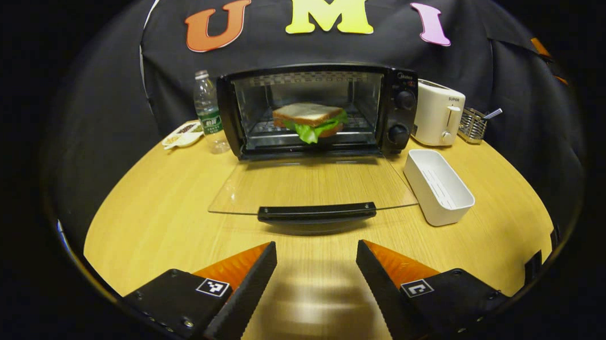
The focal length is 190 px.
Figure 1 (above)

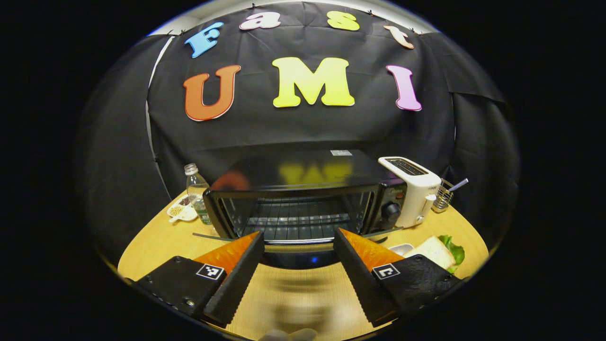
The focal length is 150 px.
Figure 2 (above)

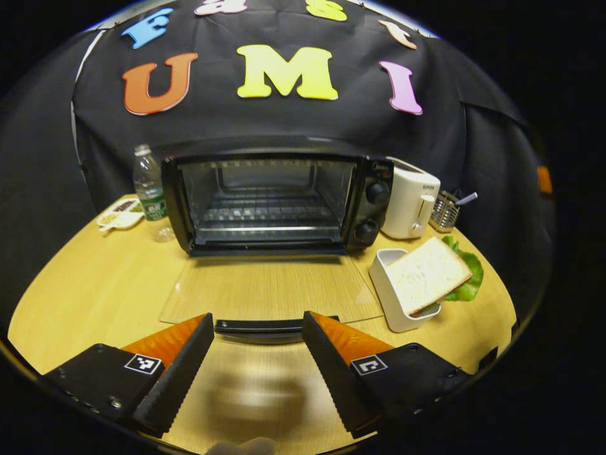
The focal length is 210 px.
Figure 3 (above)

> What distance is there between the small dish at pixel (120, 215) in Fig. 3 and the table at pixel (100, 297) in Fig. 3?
11.0 inches
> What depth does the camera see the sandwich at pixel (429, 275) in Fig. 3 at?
9.5 inches
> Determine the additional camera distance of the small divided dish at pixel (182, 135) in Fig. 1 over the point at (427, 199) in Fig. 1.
10.5 inches
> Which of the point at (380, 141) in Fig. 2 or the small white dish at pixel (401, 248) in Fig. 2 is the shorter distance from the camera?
the small white dish at pixel (401, 248) in Fig. 2
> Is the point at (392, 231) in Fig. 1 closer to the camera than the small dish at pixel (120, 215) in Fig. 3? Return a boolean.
true
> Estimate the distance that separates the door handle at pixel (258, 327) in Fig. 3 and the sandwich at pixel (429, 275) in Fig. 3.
9.4 inches
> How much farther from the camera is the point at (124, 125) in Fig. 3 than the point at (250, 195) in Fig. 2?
8.2 inches
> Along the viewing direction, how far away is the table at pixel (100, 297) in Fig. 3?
7.0 inches
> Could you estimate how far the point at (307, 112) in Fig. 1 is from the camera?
12.6 inches
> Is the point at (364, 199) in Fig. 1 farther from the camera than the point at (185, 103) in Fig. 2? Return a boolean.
false
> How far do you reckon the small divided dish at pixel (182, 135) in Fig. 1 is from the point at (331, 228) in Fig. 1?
20.3 inches
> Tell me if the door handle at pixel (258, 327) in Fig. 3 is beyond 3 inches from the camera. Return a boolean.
true
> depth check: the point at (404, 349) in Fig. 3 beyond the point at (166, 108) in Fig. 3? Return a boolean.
false
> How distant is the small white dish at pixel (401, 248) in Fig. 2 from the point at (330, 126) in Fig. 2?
20.5 inches
